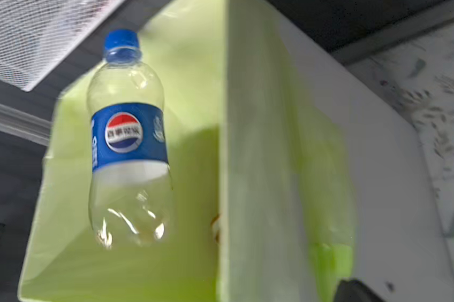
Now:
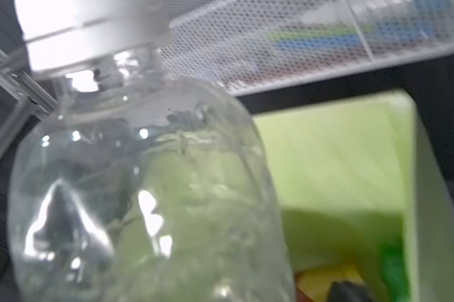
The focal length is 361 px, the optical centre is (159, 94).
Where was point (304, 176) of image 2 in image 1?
[199, 88]
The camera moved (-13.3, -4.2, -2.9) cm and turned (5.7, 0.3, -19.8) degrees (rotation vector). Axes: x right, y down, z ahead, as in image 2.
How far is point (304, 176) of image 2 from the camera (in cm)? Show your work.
In image 1: (199, 88)
Lens distortion: small, but non-square pixels can throw off triangulation
Depth by eye ≈ 41.3 cm
